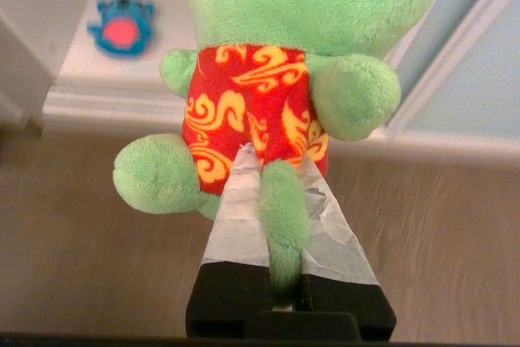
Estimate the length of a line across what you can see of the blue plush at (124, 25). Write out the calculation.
True span: about 12.4 cm
Edge pixels: (99, 22), (152, 29)
Span in the image = sqrt((152 - 99)^2 + (29 - 22)^2) = 53 px
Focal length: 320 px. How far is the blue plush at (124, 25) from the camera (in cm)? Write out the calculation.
Depth = focal length * true span / span in the image = 320 * 12.4 / 53 = 74.9 cm
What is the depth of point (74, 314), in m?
0.676
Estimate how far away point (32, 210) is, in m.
0.761
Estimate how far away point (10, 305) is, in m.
0.686
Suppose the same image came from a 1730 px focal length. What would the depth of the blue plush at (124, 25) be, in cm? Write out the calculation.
Depth = focal length * true span / span in the image = 1730 * 12.4 / 53 = 404.8 cm
